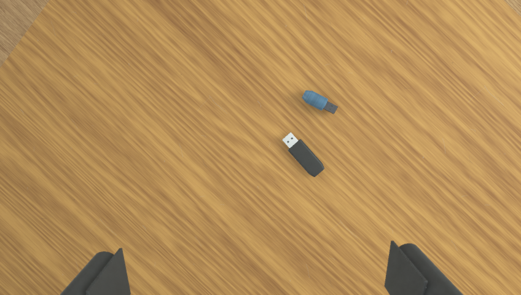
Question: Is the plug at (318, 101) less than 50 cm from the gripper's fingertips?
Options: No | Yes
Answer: Yes

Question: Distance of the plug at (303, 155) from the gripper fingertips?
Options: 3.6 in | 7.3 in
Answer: 7.3 in

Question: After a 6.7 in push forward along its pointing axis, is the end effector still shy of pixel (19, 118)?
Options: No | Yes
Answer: Yes

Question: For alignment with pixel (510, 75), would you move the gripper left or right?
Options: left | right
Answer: right

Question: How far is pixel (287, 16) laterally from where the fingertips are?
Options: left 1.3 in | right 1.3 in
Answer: right 1.3 in

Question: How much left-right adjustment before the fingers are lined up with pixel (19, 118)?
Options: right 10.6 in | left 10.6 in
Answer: left 10.6 in

